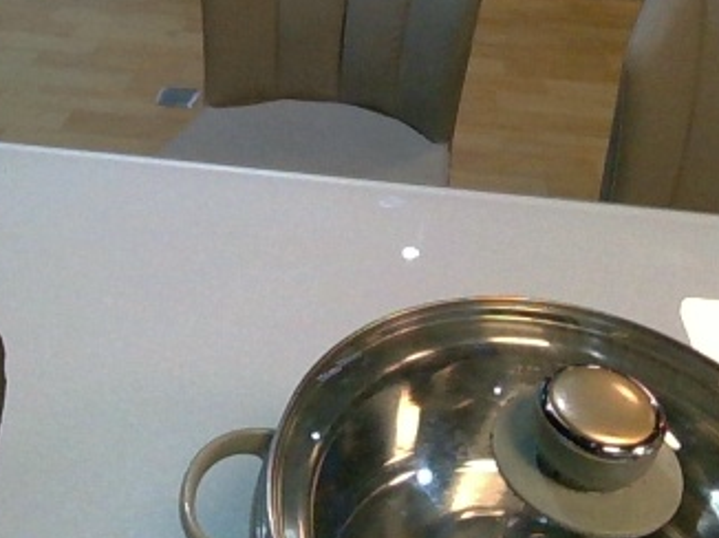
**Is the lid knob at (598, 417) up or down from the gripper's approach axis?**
down

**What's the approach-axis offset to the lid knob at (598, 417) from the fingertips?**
around 149 mm

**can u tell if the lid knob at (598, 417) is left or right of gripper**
right

